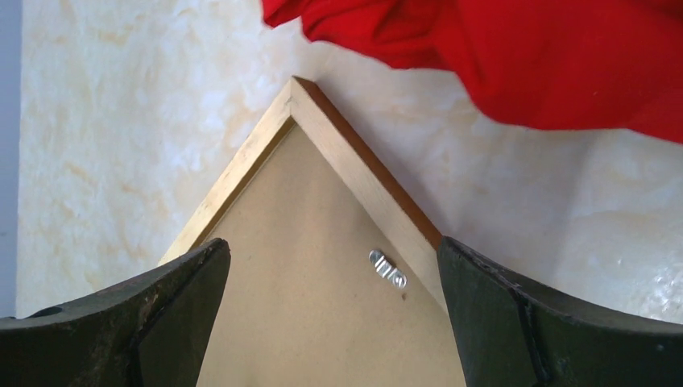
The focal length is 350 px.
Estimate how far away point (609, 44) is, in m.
0.104
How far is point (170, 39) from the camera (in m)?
0.262
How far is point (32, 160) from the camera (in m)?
0.417
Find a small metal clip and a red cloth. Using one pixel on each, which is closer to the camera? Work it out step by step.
Small metal clip: pixel (387, 272), depth ≈ 17.3 cm
Red cloth: pixel (563, 64), depth ≈ 11.3 cm
Depths: 11.3 < 17.3
Answer: red cloth
